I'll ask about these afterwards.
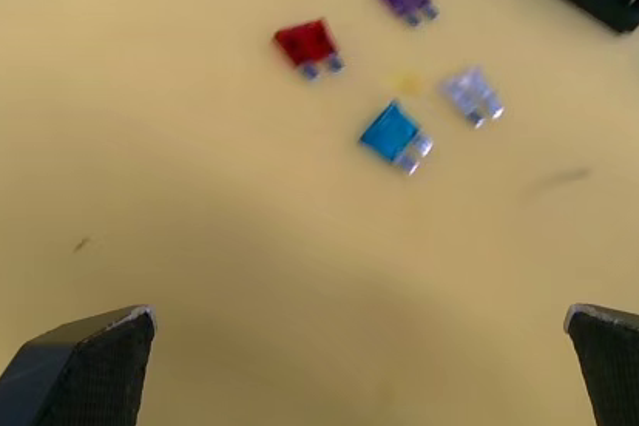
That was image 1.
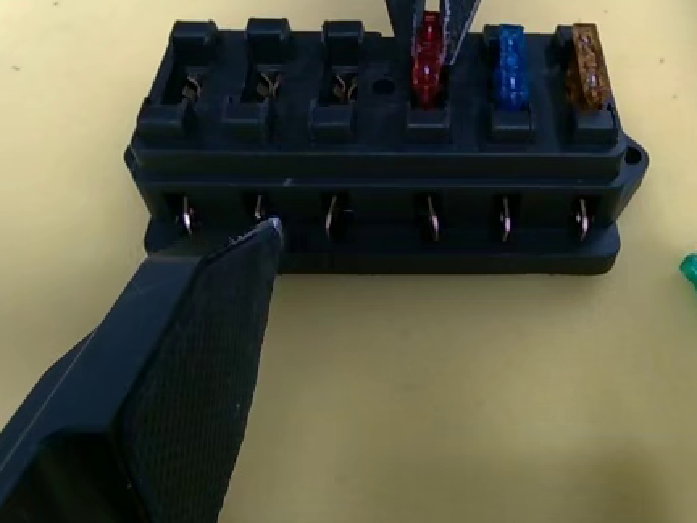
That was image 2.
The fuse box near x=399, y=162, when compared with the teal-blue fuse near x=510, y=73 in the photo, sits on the left.
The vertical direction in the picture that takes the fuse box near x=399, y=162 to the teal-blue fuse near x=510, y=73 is up.
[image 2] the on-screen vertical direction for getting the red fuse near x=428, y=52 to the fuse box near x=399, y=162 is down
